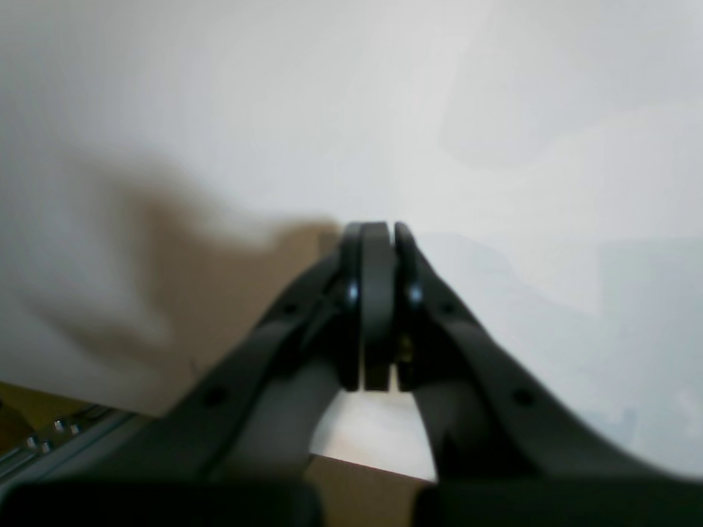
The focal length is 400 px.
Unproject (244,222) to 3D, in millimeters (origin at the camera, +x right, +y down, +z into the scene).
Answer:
(-50, -19, 191)

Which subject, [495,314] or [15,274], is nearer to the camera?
[495,314]

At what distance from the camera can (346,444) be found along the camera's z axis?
0.19 metres

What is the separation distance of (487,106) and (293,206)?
90 mm

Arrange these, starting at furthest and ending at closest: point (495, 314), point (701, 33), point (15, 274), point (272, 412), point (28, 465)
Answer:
1. point (28, 465)
2. point (15, 274)
3. point (495, 314)
4. point (701, 33)
5. point (272, 412)

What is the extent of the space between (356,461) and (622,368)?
122 millimetres

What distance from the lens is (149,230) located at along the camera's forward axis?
0.21 m

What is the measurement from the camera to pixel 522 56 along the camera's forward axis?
123mm

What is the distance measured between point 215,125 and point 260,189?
0.116 ft

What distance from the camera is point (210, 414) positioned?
0.202ft

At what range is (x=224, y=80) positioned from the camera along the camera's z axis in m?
0.18

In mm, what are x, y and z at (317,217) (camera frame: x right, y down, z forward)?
(-15, -20, 175)

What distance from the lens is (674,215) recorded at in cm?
11.3

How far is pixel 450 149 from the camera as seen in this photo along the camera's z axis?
0.464 ft

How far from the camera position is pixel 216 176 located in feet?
0.63

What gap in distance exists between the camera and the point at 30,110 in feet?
0.76

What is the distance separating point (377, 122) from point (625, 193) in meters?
0.09

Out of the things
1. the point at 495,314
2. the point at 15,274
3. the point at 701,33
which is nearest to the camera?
the point at 701,33

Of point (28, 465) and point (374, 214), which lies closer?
point (374, 214)

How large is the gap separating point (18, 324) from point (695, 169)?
38.0 centimetres

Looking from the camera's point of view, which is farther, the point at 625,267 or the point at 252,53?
the point at 252,53

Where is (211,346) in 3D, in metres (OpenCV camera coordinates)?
(-0.074, 0.045, 0.217)

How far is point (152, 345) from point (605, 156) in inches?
9.45
